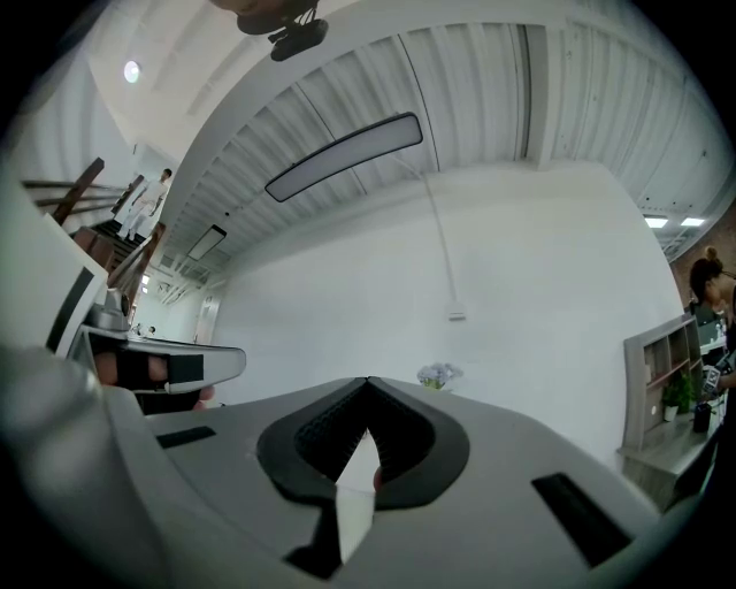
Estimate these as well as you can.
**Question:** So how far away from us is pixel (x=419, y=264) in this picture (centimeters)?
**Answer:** 106.5

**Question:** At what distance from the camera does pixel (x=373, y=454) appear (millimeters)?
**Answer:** 538

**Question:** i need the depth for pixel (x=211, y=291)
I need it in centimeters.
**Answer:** 265.2

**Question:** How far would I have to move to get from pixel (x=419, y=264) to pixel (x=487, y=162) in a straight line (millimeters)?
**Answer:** 1165

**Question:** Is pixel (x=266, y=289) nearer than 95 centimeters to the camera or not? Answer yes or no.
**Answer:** no

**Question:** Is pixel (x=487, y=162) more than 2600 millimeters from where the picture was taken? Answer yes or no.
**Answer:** no

